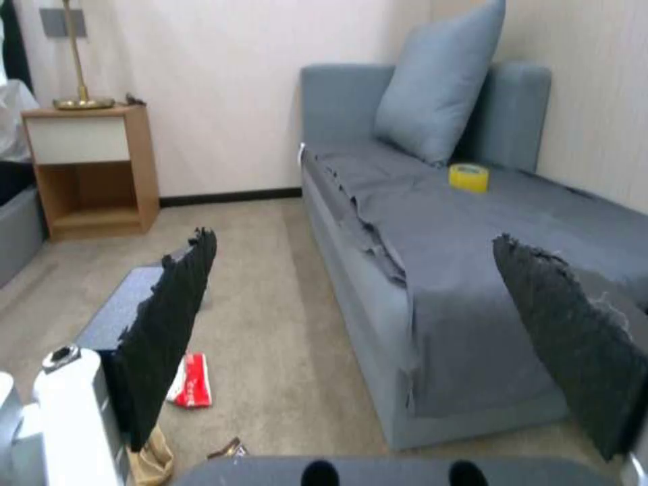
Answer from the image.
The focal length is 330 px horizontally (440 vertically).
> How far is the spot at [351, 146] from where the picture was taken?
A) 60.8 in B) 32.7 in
A
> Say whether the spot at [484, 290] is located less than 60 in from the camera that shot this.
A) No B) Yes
B
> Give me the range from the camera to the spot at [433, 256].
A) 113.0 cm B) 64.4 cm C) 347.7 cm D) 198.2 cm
B
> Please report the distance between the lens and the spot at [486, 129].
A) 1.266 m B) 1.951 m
A
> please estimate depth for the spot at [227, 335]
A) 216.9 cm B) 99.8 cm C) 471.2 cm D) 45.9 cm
B
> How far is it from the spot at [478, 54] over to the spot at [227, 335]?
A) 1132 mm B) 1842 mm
A
